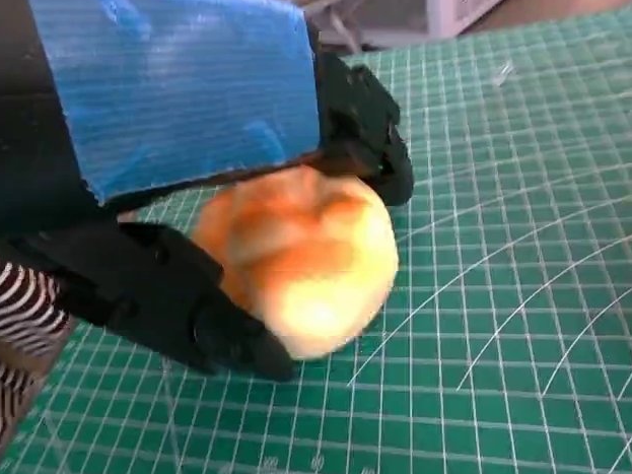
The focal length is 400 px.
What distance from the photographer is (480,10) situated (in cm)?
138.8

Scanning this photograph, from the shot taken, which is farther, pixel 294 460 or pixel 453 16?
pixel 453 16

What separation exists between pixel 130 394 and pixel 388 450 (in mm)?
103

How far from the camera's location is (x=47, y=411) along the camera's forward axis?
16.2 cm

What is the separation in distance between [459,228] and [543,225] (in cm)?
3.2

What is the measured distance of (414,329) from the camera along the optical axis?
14.6 cm

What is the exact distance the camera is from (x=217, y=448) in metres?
0.136

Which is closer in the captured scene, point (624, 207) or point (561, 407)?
point (561, 407)

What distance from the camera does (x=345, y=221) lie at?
0.429 ft

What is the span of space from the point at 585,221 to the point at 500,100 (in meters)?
0.092

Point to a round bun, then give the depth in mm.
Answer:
(298, 262), 124 mm

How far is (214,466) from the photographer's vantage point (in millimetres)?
132

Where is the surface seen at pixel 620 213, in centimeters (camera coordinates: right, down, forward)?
(11.9, -0.9, 15.6)

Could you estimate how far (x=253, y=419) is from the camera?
0.457 ft

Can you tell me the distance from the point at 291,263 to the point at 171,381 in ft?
0.254

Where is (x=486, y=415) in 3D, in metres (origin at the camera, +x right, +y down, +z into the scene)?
(0.053, 0.055, 0.123)

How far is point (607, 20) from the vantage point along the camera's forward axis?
0.790 feet

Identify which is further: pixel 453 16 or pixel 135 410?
pixel 453 16
